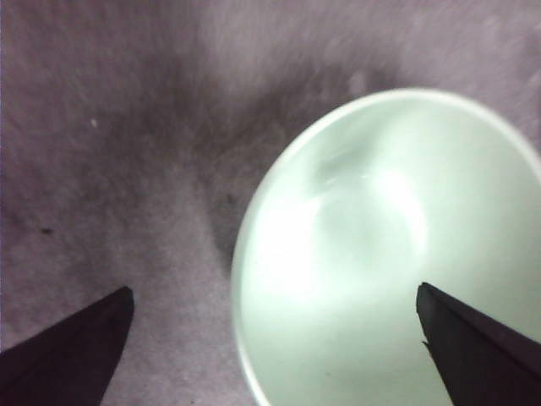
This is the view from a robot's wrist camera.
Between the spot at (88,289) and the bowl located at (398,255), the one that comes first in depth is the spot at (88,289).
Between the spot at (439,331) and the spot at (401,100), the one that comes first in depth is the spot at (439,331).
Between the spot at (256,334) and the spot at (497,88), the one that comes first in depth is the spot at (256,334).
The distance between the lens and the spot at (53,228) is 6.1 inches.
